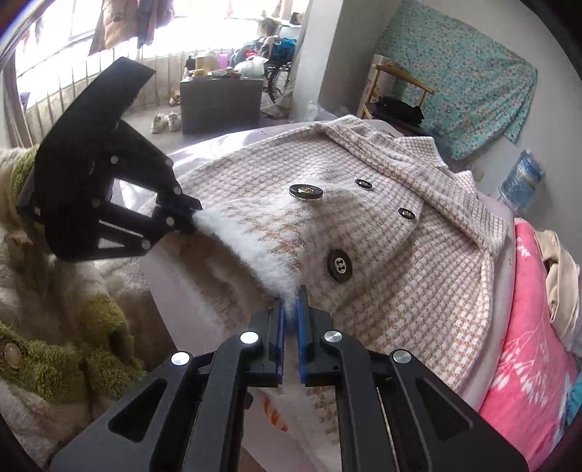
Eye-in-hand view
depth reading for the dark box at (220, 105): 1.253m
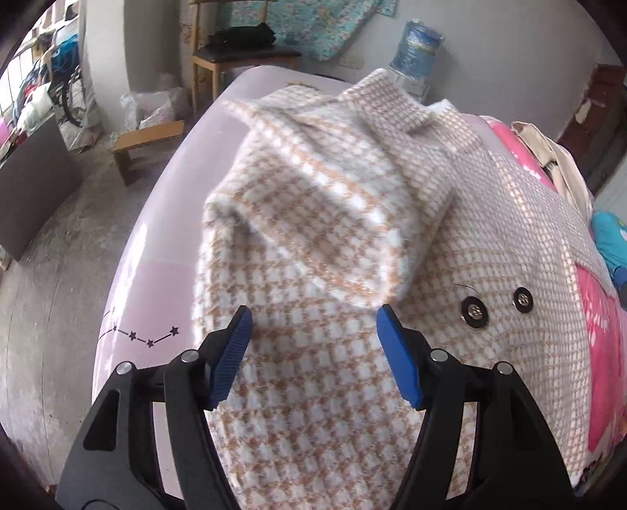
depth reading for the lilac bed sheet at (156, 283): 0.130m
